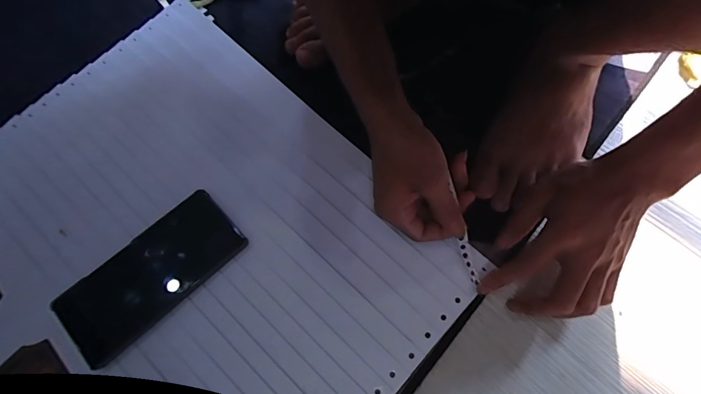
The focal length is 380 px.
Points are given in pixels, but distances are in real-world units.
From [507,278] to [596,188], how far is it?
0.341 ft

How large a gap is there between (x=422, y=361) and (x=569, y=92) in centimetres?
28.8

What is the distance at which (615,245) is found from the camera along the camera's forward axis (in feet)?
1.031

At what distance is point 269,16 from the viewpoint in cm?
47.1

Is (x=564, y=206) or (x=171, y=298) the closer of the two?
(x=564, y=206)

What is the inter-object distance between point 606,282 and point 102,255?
1.502 feet

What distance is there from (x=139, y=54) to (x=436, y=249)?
40.8cm

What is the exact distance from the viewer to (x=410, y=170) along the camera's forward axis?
12.63 inches

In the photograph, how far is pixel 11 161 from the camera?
42.8 cm

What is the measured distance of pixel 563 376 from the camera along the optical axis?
34.0cm

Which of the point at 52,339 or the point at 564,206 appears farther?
the point at 52,339

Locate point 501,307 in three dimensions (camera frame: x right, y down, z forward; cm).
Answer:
(14.1, 10.3, 35.8)

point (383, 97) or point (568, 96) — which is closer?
point (383, 97)

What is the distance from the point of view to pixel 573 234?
309 mm

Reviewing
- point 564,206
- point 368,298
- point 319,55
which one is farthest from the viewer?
point 319,55

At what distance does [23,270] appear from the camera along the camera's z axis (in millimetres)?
383

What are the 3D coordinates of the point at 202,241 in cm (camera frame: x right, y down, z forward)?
(-14.5, 4.4, 37.4)

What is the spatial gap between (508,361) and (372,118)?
0.249 metres

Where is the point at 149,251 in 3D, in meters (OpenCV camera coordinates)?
(-0.193, 0.053, 0.370)

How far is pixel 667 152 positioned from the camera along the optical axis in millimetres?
298

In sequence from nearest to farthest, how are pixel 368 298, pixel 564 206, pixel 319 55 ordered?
pixel 564 206 → pixel 368 298 → pixel 319 55

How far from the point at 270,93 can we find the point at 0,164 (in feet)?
1.024

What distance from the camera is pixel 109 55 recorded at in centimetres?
45.7
